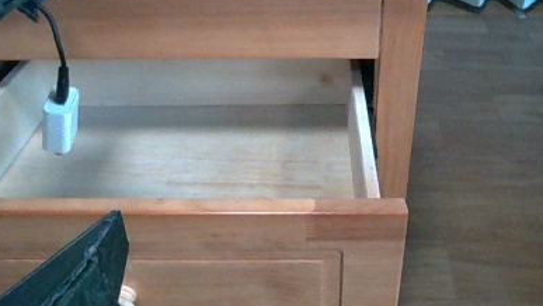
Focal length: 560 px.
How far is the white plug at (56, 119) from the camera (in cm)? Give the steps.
True span ~ 2.6 cm
Endpoints: (44, 119), (78, 121)
Span in pixels = sqrt((78 - 44)**2 + (121 - 119)**2) = 34 px
Depth = focal length * true span / span in pixels = 560 * 2.6 / 34 = 42.8 cm
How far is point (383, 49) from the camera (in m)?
0.478
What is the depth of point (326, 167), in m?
0.528
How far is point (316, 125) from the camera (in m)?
0.582
